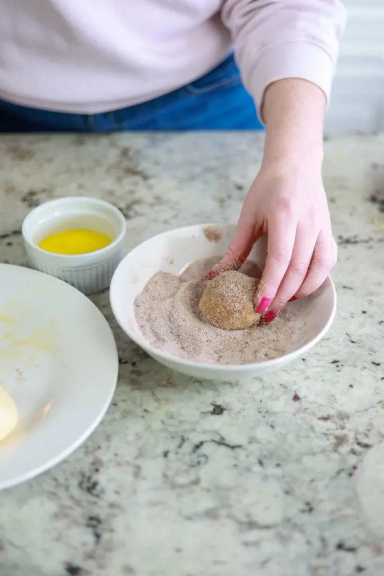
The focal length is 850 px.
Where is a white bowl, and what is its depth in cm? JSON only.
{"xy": [175, 262], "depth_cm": 72.3}
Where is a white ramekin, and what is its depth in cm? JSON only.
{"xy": [72, 218], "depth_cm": 75.8}
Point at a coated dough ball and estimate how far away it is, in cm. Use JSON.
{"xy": [230, 301], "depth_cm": 65.6}
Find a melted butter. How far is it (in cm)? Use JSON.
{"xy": [75, 242], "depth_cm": 74.2}
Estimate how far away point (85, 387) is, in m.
0.61
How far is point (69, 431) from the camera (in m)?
0.58
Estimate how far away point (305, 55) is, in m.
0.75
